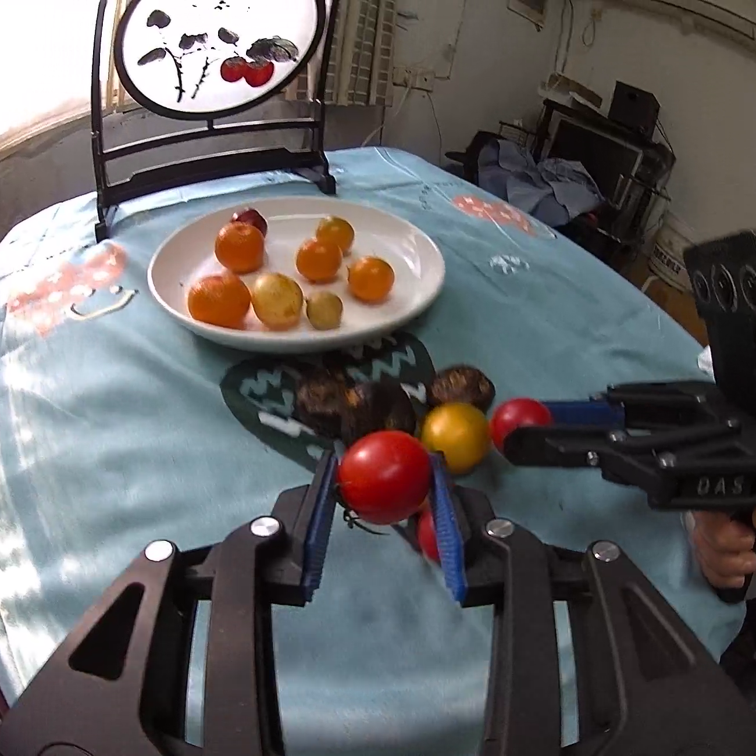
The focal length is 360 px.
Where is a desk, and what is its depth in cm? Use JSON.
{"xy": [89, 419], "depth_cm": 17.2}
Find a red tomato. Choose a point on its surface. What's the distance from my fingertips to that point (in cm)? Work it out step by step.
Where the fingertips would meet: pixel (380, 462), depth ≈ 13.1 cm
Red tomato: pixel (384, 476), depth ≈ 10.2 cm
Forward = object depth − fingertip depth = 10.2 − 13.1 = -2.9 cm
Right of the fingertips ≈ 0.1 cm
Down from the fingertips ≈ -0.3 cm
Straight-line distance = √(forward² + right² + down²) = √((-2.9)² + 0.1² + (-0.3)²) = 2.9 cm
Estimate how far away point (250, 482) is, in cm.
17.4
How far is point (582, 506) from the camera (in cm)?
18.4
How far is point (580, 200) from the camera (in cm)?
96.0
